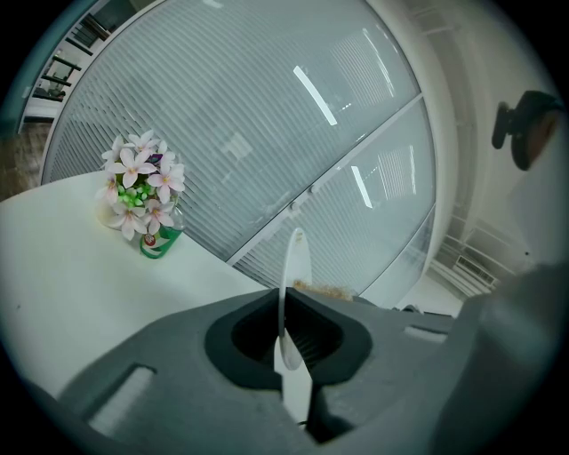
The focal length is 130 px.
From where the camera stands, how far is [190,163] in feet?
1.135

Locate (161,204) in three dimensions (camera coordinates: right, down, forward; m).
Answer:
(-0.206, -0.033, 0.177)

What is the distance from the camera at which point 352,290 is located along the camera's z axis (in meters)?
0.938

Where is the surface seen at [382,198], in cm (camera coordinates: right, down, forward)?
(55.3, -14.4, 64.4)

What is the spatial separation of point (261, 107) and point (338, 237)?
62.9 centimetres

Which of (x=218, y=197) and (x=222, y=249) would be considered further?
(x=222, y=249)

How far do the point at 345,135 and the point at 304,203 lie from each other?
1.077ft

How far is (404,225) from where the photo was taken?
33.37 inches

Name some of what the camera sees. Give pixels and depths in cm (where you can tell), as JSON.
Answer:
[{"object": "green vase", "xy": [162, 242], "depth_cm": 20.1}, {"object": "plate", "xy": [294, 266]}]

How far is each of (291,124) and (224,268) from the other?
0.538m

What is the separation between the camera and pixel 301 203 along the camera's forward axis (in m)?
0.493

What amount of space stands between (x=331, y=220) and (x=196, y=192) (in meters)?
0.542

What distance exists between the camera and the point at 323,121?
410 mm

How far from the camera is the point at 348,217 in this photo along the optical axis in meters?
0.611

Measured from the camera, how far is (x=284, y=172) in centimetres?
45.1

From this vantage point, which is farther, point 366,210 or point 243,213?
point 366,210

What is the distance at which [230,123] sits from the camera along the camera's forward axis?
33.5 cm

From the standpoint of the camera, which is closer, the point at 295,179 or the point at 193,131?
the point at 193,131
